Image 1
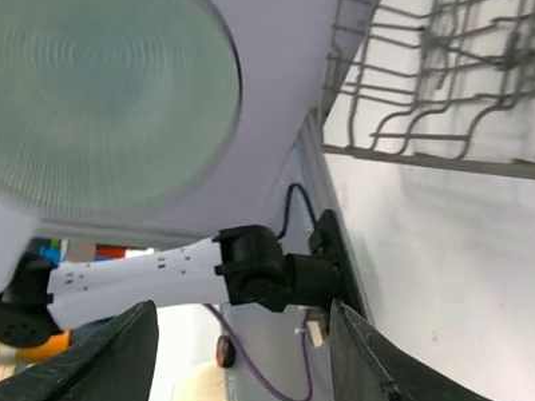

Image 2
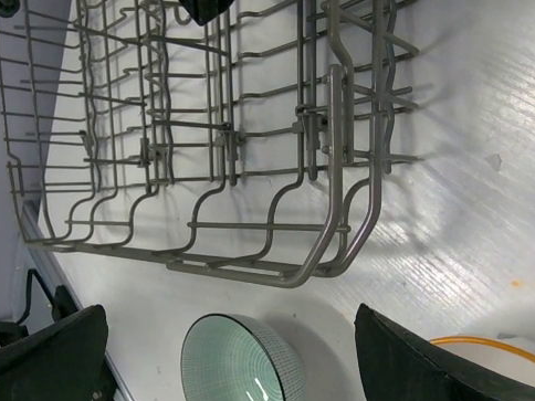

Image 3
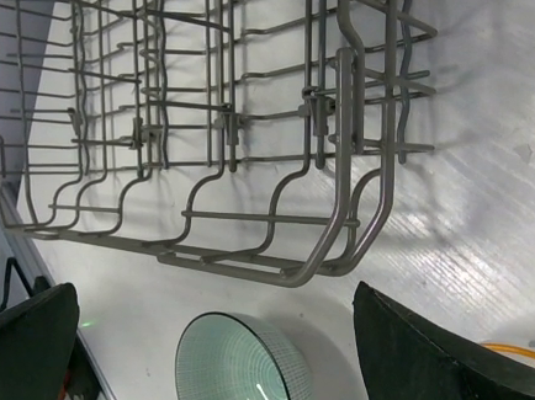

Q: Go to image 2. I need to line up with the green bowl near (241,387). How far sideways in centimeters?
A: 0.3 centimeters to the right
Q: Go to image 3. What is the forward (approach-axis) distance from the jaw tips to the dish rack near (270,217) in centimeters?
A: 15.1 centimeters
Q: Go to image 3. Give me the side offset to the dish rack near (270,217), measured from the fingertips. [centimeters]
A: 3.3 centimeters to the right
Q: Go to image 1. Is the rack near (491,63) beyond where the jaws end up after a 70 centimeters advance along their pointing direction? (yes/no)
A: no
